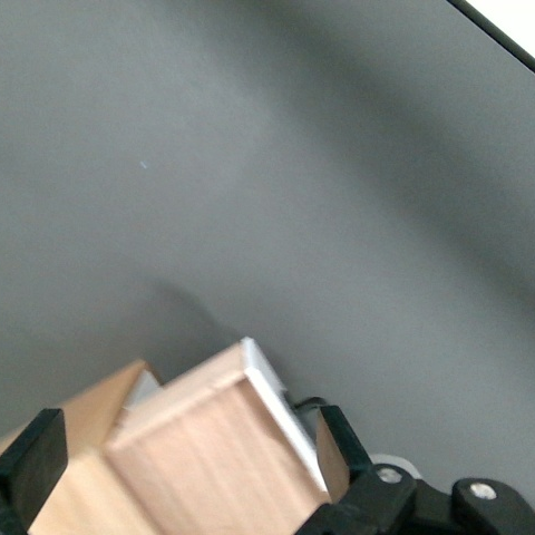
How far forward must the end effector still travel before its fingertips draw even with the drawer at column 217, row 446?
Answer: Close to 11.1 in.
